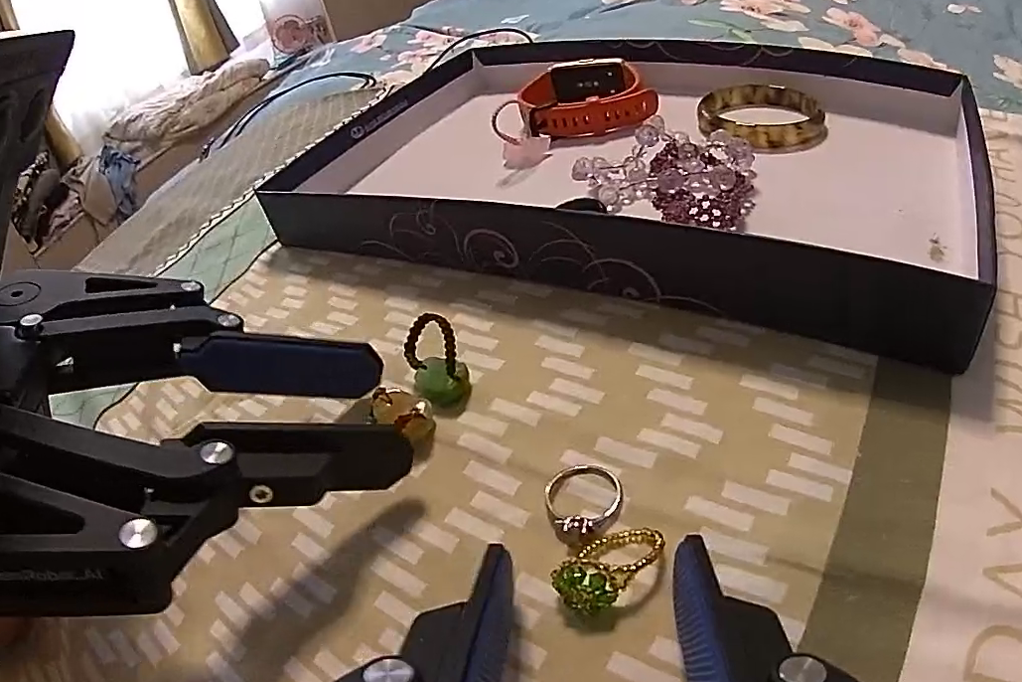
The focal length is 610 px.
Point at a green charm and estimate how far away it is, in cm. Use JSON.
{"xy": [587, 586], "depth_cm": 12.4}
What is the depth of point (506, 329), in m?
0.194
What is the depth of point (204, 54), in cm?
179.8
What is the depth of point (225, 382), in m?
0.152
